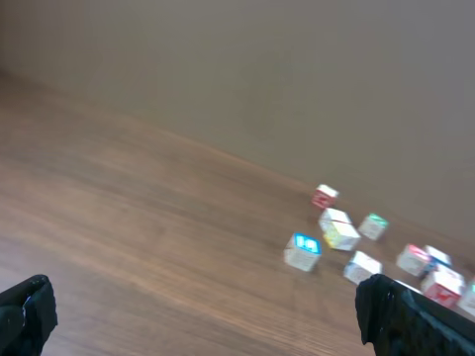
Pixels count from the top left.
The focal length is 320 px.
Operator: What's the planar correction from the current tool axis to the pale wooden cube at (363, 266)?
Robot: Right by 18.8 cm and down by 19.9 cm.
